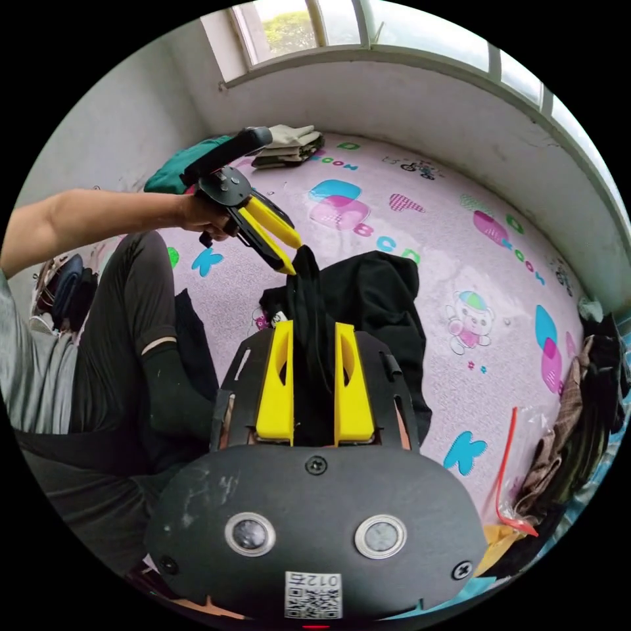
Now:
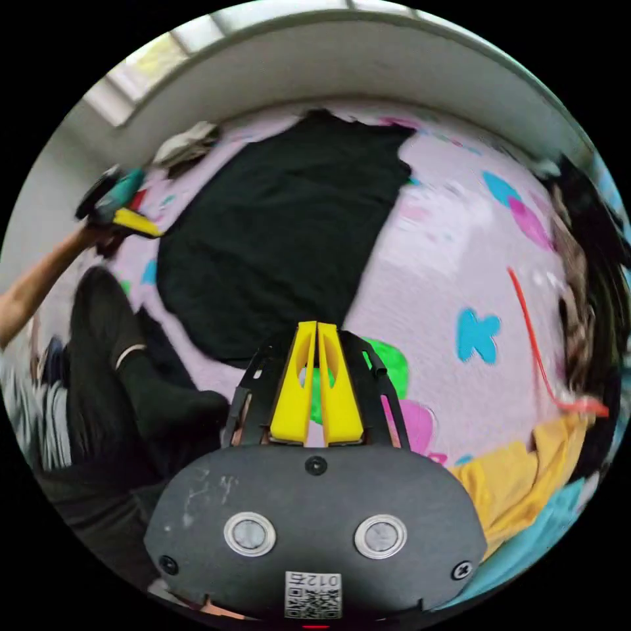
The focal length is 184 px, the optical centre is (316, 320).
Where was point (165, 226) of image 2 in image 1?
hidden
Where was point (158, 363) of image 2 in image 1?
[185, 362]
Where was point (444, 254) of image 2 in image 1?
[473, 382]
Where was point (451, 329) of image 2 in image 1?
[448, 443]
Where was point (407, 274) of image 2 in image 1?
[438, 391]
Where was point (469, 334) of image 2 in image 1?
[459, 450]
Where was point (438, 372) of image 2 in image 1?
hidden
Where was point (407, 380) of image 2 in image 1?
hidden
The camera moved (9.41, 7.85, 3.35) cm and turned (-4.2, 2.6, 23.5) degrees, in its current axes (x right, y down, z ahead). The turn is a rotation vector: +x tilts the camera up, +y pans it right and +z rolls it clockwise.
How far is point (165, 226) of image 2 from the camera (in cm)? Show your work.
Same point in image 1: hidden, so can't triangulate
Depth by eye ≈ 40.2 cm
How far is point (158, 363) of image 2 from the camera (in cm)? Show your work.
Same point in image 1: (185, 362)
Lens distortion: too large to triangulate
Depth by eye ≈ 28.2 cm
